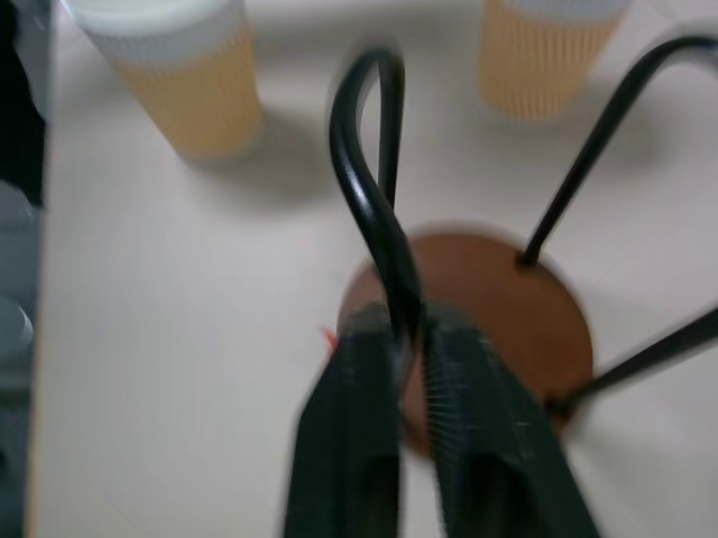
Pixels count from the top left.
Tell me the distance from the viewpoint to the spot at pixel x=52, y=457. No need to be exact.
It's about 18 cm away.
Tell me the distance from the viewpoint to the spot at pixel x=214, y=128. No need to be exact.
It's about 23 cm away.
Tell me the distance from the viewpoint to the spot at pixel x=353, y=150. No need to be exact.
It's about 8 cm away.
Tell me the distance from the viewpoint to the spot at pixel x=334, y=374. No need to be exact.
It's about 7 cm away.
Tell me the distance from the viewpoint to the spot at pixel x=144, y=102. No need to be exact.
It's about 21 cm away.
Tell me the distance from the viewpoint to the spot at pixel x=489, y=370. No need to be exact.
It's about 7 cm away.
